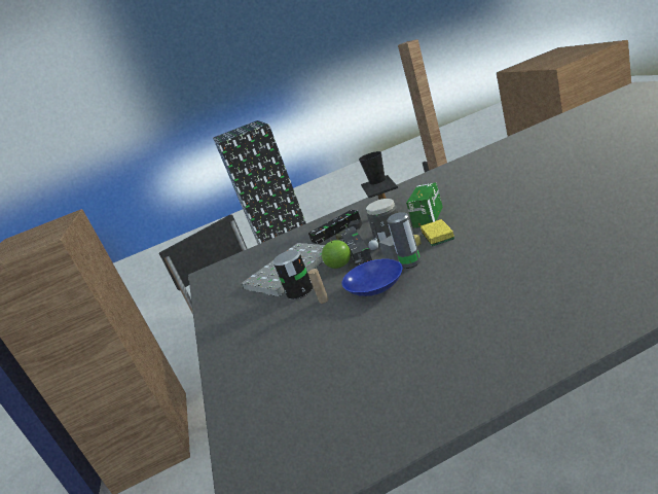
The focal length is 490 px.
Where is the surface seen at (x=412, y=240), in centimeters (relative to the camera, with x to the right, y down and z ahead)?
(20.5, -1.6, 119.8)

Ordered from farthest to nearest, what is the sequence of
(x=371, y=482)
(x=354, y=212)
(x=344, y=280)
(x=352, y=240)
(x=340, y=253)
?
(x=354, y=212) > (x=352, y=240) > (x=340, y=253) > (x=344, y=280) > (x=371, y=482)

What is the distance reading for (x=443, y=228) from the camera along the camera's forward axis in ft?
4.279

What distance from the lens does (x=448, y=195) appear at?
1.573 metres

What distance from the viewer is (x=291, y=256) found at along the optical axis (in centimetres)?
124.4

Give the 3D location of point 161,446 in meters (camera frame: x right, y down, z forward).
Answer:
(-0.755, 0.899, 2.216)

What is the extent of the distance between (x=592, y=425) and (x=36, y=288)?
83.09 inches

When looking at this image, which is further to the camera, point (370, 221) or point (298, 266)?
point (370, 221)

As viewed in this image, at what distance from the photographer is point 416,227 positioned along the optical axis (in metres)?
1.426

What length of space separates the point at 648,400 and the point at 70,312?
219.2 cm

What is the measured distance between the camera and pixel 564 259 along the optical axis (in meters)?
1.039

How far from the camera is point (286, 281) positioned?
49.11 inches

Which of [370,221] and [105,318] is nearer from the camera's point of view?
[370,221]

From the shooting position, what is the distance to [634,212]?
1117mm

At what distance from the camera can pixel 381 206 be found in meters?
1.380

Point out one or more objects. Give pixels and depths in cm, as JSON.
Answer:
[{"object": "cylinder", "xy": [318, 285], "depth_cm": 118.6}, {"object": "can", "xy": [404, 240], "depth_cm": 118.8}, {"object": "box", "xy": [333, 226], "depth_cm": 157.4}, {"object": "bowl", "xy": [372, 277], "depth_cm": 123.3}]

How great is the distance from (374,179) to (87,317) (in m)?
1.269

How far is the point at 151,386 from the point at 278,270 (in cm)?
126.0
